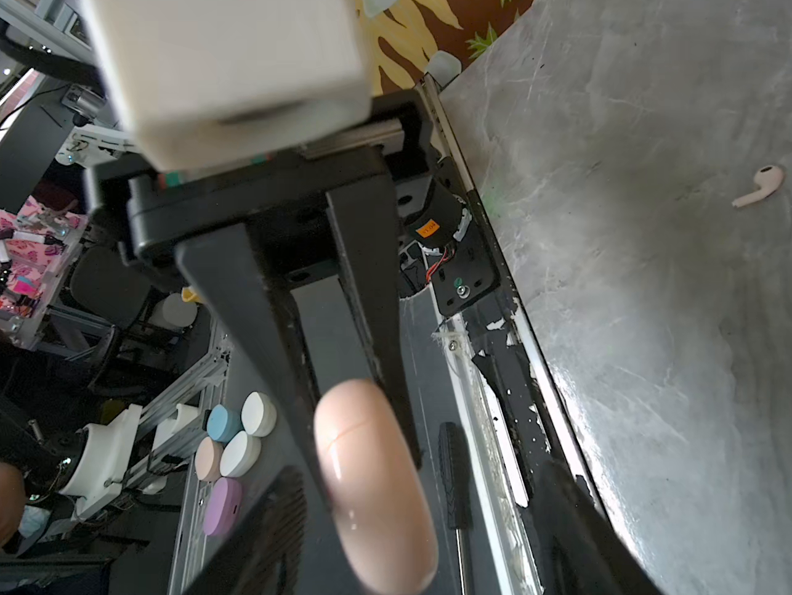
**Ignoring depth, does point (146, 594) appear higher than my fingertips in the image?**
No.

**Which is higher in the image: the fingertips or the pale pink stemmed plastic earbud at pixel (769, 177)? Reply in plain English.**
In the image, the pale pink stemmed plastic earbud at pixel (769, 177) appears higher than the fingertips.

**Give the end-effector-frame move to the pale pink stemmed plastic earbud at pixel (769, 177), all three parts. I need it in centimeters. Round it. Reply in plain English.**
Go 24 centimetres to the right, 0 centimetres up and 21 centimetres forward.

